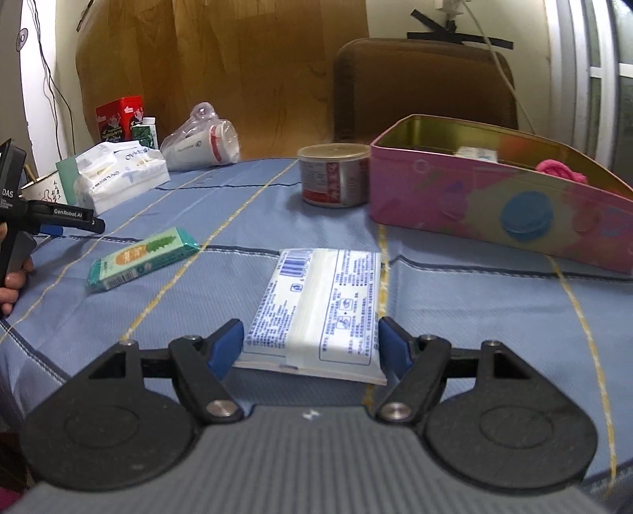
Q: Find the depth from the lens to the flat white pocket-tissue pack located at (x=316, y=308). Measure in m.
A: Approx. 0.133 m.
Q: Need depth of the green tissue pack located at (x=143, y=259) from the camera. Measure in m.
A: Approx. 0.216 m.
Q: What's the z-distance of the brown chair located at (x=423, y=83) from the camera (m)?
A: Approx. 0.434 m.
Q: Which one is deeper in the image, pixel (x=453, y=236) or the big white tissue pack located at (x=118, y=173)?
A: The big white tissue pack located at (x=118, y=173).
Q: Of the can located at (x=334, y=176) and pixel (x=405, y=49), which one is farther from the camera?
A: Pixel (x=405, y=49).
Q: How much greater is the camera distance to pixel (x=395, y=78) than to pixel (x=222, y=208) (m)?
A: Approx. 0.121 m.
